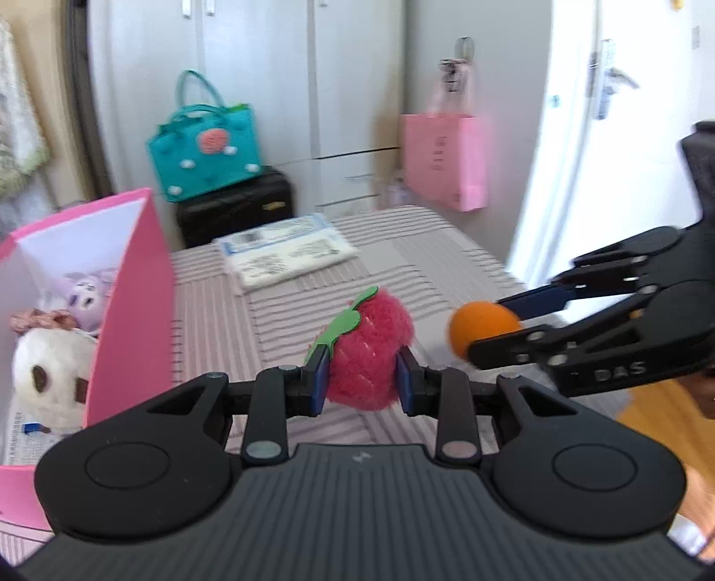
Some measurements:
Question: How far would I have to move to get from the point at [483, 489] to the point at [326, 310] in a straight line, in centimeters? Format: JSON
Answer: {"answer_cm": 26.0}

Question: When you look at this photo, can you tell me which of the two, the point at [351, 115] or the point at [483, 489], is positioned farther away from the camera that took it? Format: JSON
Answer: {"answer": "point at [351, 115]"}

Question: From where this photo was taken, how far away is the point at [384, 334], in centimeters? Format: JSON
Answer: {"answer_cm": 14.2}

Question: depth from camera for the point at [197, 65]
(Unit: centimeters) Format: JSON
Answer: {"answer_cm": 72.9}

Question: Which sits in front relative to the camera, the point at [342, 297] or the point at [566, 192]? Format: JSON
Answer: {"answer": "point at [342, 297]"}

